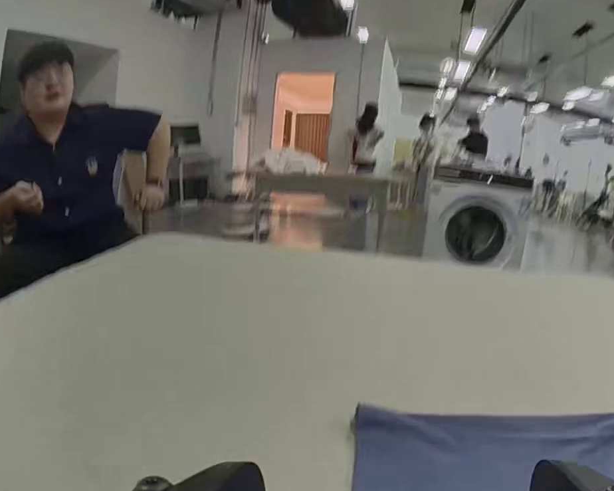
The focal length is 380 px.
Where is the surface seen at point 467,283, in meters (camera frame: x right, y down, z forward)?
(0.377, 0.086, 0.831)

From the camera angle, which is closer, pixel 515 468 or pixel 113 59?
pixel 515 468

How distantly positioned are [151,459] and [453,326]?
506 mm

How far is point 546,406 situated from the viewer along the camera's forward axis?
0.367 metres

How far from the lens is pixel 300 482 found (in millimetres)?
287

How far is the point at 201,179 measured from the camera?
249.06 inches

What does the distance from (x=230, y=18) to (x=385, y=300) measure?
278.10 inches

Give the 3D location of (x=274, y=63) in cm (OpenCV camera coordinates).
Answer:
(-76.4, -347.8, 682.0)

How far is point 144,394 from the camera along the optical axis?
40.4cm

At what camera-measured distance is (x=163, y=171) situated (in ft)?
4.450

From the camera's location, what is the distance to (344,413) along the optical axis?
382 mm

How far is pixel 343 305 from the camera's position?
2.261 feet

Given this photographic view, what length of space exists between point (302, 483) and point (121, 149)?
1347 millimetres

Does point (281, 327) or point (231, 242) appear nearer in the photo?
point (281, 327)

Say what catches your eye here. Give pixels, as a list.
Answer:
- seated person (62, 191)

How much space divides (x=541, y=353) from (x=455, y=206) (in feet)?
5.212

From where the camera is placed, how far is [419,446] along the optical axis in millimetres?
317

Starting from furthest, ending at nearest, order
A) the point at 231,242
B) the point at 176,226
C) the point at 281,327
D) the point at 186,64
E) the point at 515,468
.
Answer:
1. the point at 186,64
2. the point at 176,226
3. the point at 231,242
4. the point at 281,327
5. the point at 515,468
